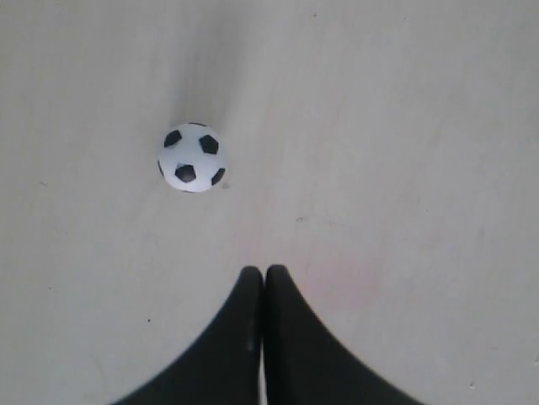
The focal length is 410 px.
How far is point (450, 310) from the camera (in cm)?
29.0
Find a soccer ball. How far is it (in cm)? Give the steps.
Location: (191, 160)
Edges: (182, 125), (198, 191)
Size in the image = √((198 − 182)² + (191 − 125)²) = 68 px
True size ≈ 3.3 cm
Depth = focal length × true size / size in the image = 410 × 3.3 / 68 = 19.9 cm
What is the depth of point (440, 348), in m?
0.292
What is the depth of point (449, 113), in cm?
26.9
